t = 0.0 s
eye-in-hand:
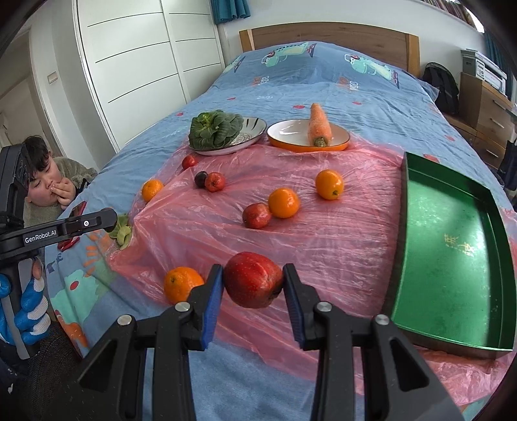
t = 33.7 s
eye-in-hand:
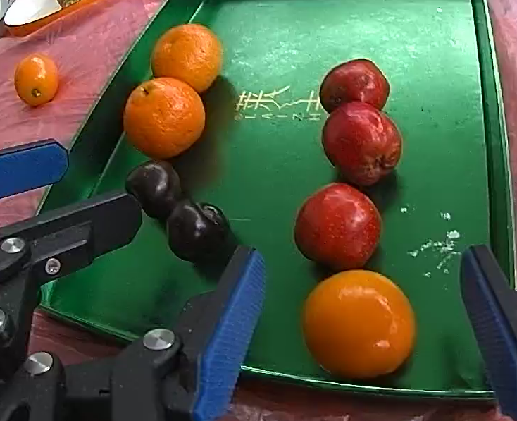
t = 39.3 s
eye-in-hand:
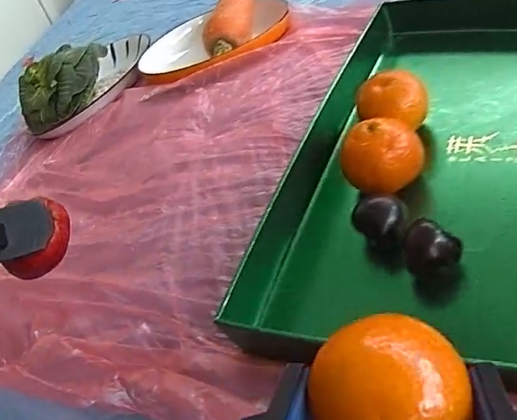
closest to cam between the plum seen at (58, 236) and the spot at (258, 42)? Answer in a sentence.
The plum seen at (58, 236) is the nearer one.
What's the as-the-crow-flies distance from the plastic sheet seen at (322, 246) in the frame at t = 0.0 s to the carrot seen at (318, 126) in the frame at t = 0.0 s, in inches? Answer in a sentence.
My estimate is 9.9in.
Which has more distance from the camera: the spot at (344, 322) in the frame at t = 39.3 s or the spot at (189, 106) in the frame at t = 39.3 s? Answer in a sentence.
I think the spot at (189, 106) in the frame at t = 39.3 s.
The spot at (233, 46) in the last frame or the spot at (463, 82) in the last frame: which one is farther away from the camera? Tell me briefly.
Probably the spot at (233, 46) in the last frame.
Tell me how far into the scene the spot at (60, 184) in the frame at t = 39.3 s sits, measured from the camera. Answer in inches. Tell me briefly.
Roughly 16.8in.
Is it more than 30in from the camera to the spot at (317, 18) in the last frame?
no
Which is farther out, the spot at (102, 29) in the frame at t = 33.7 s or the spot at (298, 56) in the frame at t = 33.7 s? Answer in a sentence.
It would be the spot at (102, 29) in the frame at t = 33.7 s.
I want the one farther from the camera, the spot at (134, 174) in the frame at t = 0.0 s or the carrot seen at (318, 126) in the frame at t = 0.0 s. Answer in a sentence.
The spot at (134, 174) in the frame at t = 0.0 s is the farther one.
